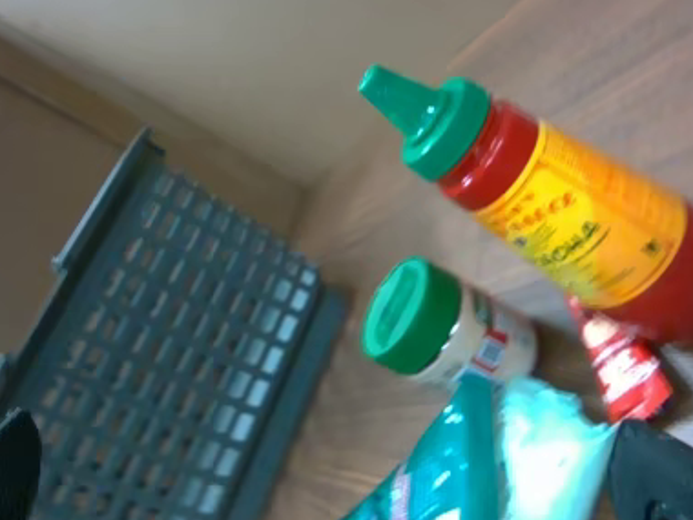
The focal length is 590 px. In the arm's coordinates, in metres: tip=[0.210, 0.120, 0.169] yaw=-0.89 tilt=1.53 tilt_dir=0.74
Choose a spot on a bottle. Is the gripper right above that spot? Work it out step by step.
Bottle: at (628, 247)
Spot straight below the gripper: below the image
Error right in the image ≈ 0.031 m
Error up in the image ≈ 0.127 m
Image right, in the arm's axes = (cos(yaw), sin(yaw)) = (cos(-0.89), sin(-0.89)) = (0.629, -0.777)
Image up, in the arm's axes = (-sin(yaw), cos(yaw)) = (0.777, 0.629)
Move = error right · image right + error up · image up = 0.031 · (0.629, -0.777) + 0.127 · (0.777, 0.629) = (0.118, 0.056) m
Goal = tip + move = (0.210, 0.120) + (0.118, 0.056) = (0.328, 0.176) m
Distance to move = √(0.118² + 0.056²) = 0.131 m
Lined up (within 0.02 m)? 0.131 ≥ 0.02, so no
